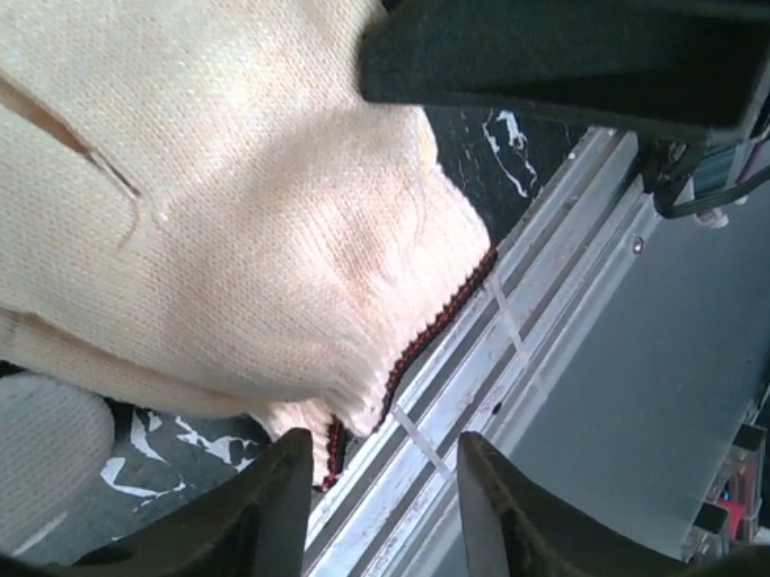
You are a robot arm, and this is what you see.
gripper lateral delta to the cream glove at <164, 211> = left: 43 mm
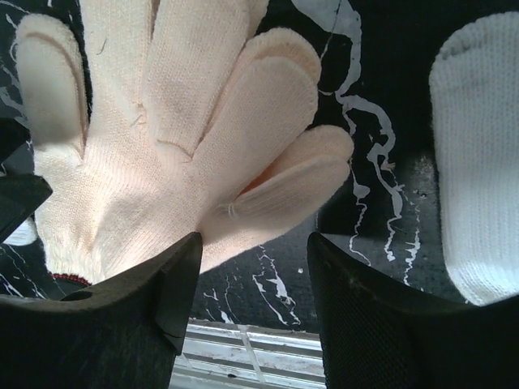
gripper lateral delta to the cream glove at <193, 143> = left: 26 mm
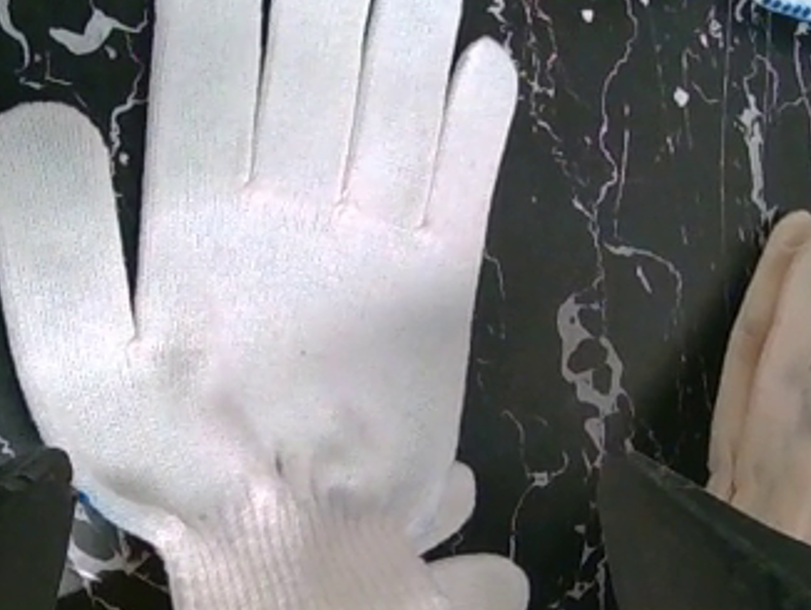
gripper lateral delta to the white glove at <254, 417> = left: 22 mm
